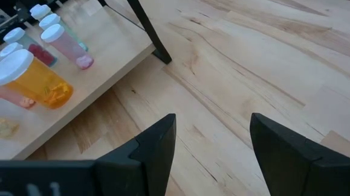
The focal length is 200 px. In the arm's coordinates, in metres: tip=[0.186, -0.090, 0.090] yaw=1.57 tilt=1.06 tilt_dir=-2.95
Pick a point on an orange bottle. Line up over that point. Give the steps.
Orange bottle: pixel (36, 77)
Going straight down, the gripper lands at: (240, 171)
Offset right in the picture ≈ -0.196 m
Offset up in the picture ≈ 0.089 m
Picture right, in the arm's axes = (cos(yaw), sin(yaw)) = (cos(1.57), sin(1.57)) = (0.001, 1.000)
Picture up, in the arm's axes = (-sin(yaw), cos(yaw)) = (-1.000, 0.001)
Move = offset right * picture right + offset up * picture up = -0.196 * (0.001, 1.000) + 0.089 * (-1.000, 0.001) = (-0.089, -0.196) m
New position = tip + move = (0.186, -0.090) + (-0.089, -0.196) = (0.097, -0.286) m
Length of the move = sqrt((-0.089)^2 + (-0.196)^2) = 0.215 m
Already lined up (within 0.02 m)? 0.215 >= 0.02, so no
